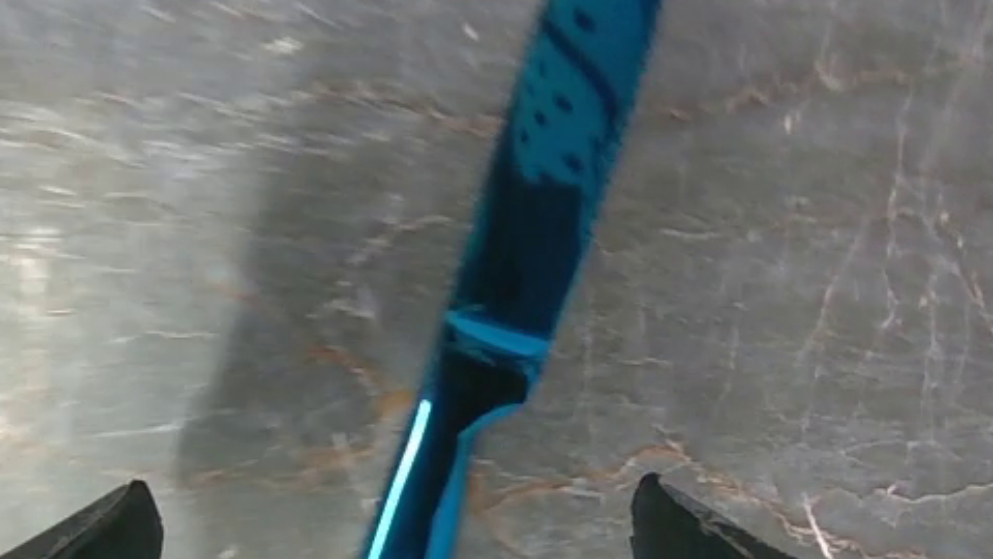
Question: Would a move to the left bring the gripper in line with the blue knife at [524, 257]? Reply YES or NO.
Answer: NO.

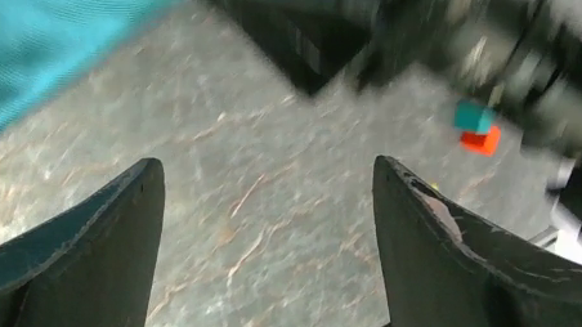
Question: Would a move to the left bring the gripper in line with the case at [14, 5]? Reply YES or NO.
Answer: YES.

